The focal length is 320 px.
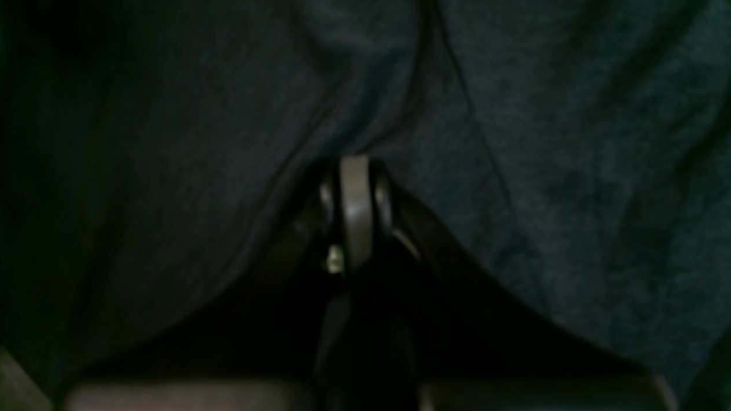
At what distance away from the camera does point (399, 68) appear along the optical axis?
0.11 m

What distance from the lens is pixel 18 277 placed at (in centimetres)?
15.1

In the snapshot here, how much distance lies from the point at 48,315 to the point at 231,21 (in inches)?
6.17

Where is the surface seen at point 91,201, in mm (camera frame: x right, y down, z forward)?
(-122, -2, 141)

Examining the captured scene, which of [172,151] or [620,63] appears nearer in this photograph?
[620,63]

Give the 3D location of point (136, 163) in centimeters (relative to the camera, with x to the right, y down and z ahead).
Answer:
(-9.7, -1.8, 13.5)

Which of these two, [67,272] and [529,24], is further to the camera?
[67,272]

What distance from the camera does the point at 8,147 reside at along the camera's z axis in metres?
0.15

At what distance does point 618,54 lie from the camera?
3.74 inches

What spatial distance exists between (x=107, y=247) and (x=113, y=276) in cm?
1.3

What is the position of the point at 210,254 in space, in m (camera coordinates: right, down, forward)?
(-0.061, 0.019, 0.127)

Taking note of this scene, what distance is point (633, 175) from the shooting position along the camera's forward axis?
3.73 inches

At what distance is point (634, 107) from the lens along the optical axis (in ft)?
0.31

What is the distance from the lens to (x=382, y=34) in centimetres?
11.0

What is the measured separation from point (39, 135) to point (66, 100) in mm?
23

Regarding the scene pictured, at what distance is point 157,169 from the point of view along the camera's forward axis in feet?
0.44

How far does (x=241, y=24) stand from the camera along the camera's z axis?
0.406 ft

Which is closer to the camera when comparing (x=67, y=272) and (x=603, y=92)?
(x=603, y=92)

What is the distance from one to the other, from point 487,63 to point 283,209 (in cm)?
8.7

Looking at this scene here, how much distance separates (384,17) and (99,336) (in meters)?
0.18
